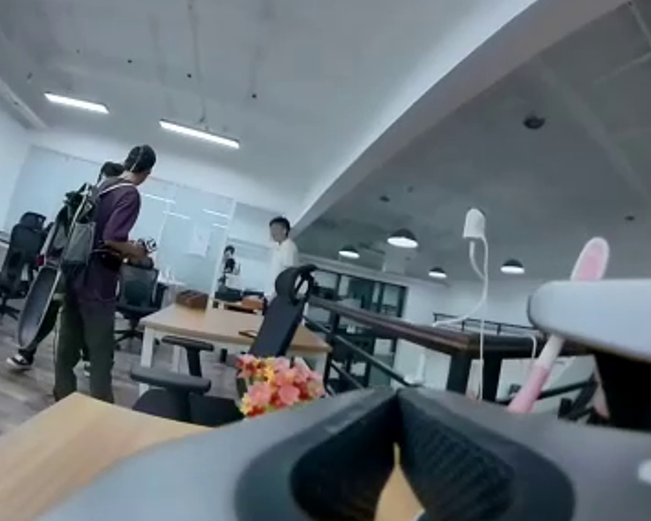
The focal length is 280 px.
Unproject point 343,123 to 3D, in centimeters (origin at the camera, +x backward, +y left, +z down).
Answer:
(-386.4, -21.6, -202.9)

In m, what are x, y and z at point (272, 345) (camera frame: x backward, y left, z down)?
(-1.025, 0.202, 0.315)

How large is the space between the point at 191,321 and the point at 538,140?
156.81 inches

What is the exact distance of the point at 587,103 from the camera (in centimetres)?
183.1

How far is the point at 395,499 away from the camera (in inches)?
14.04

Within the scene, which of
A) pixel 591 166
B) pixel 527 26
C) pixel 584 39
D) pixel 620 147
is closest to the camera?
pixel 527 26

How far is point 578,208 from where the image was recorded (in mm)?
3532

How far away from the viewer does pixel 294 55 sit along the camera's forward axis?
279.5 centimetres

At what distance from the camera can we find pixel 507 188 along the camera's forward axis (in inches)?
148.65

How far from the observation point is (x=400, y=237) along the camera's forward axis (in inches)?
166.75

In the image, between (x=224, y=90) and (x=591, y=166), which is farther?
(x=224, y=90)

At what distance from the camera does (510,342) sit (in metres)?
0.789

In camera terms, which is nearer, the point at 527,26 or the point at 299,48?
the point at 527,26

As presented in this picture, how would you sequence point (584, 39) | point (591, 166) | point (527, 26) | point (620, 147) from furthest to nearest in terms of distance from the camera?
1. point (591, 166)
2. point (620, 147)
3. point (584, 39)
4. point (527, 26)

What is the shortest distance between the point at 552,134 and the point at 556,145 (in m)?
0.246

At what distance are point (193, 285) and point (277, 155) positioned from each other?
2.749 metres

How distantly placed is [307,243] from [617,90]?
20.323ft

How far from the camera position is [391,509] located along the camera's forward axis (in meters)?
0.336

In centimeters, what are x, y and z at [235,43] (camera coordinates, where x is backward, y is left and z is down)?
(-274.4, 115.4, -247.9)

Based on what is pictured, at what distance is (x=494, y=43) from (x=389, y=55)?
2095 millimetres

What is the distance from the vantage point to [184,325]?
4.548ft

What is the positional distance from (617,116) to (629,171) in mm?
1260

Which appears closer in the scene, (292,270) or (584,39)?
(292,270)
